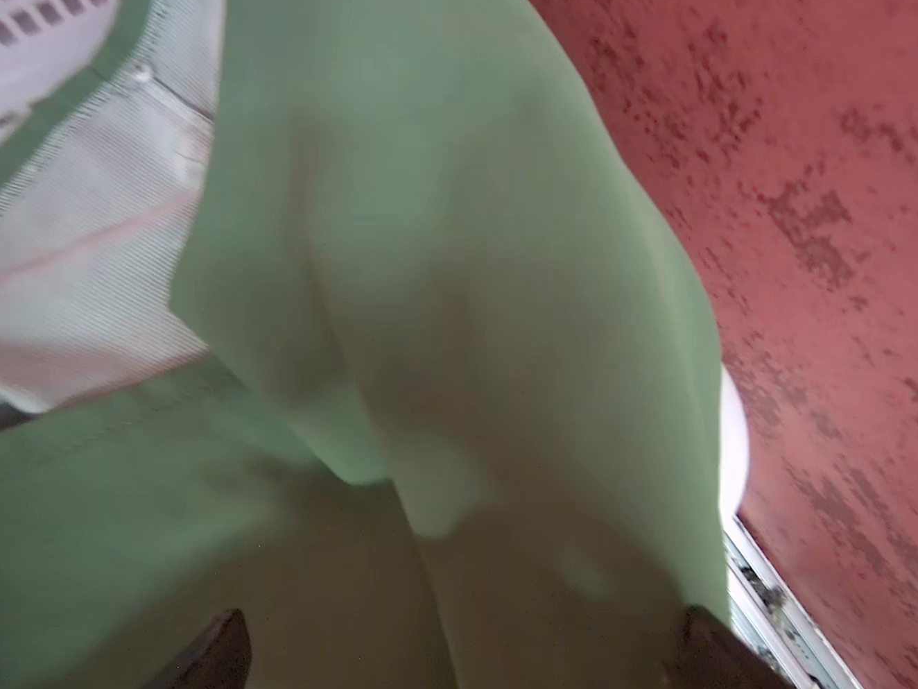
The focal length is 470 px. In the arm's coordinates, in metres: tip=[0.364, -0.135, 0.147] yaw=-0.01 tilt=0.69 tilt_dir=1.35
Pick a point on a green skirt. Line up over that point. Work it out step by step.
Green skirt: pixel (411, 258)
Spot straight below the gripper: (404, 549)
Error right in the picture ≈ -0.007 m
Error up in the picture ≈ 0.090 m
Picture right, in the arm's axes = (cos(yaw), sin(yaw)) = (cos(-0.01), sin(-0.01)) = (1.000, -0.010)
Picture up, in the arm's axes = (-sin(yaw), cos(yaw)) = (0.010, 1.000)
Move = error right × picture right + error up × picture up = -0.007 × (1.000, -0.010) + 0.090 × (0.010, 1.000) = (-0.006, 0.090) m
Goal = tip + move = (0.364, -0.135) + (-0.006, 0.090) = (0.358, -0.045) m
Length of the move = √((-0.006)² + 0.090²) = 0.090 m
Lined up before the move (within 0.02 m)? 0.090 ≥ 0.02, so no
